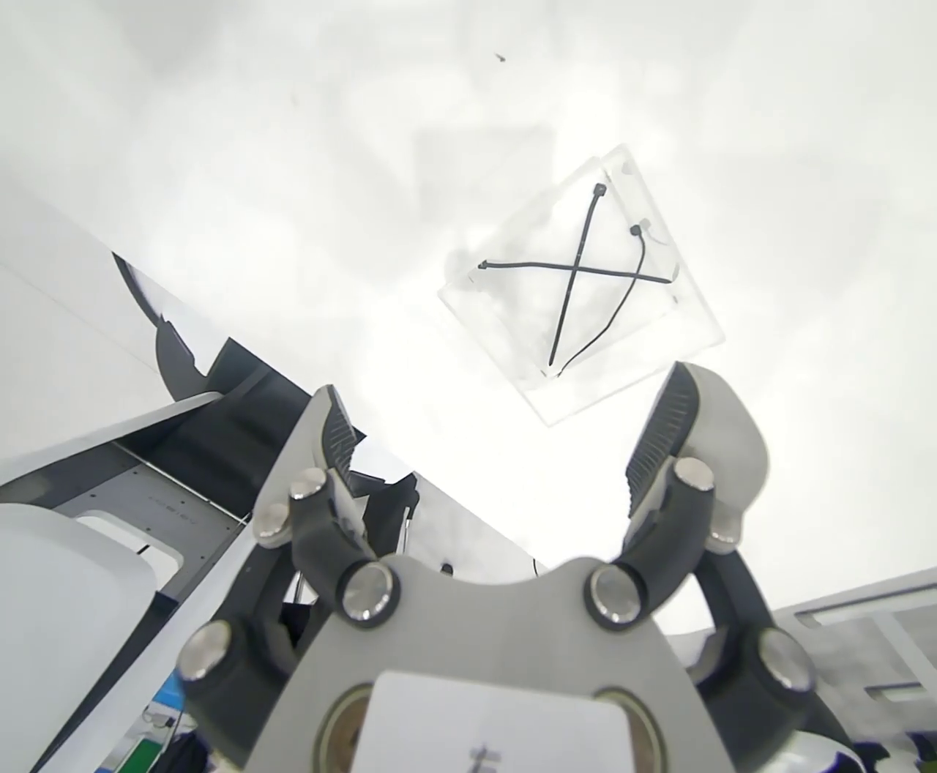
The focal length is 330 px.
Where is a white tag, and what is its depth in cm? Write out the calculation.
Position in the image: (421, 723)
Edge pixels: (364, 722), (627, 722)
Apparent size = 627 - 364 = 263 px
Physical size ~ 3.7 cm
Distance = focal length * physical size / apparent size = 330 * 3.7 / 263 = 4.6 cm
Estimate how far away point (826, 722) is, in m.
1.295
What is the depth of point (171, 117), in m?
0.167
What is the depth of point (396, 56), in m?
0.145
